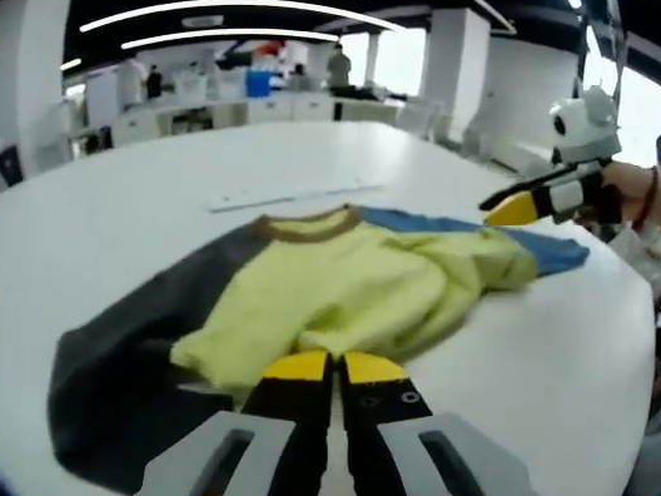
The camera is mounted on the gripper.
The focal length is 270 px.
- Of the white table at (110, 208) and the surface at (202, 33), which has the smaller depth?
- the white table at (110, 208)
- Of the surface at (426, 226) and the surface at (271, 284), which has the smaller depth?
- the surface at (271, 284)
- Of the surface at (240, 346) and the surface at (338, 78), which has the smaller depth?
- the surface at (240, 346)
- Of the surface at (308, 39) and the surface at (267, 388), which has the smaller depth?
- the surface at (267, 388)
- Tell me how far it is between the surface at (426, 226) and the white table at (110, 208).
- around 19.9 inches
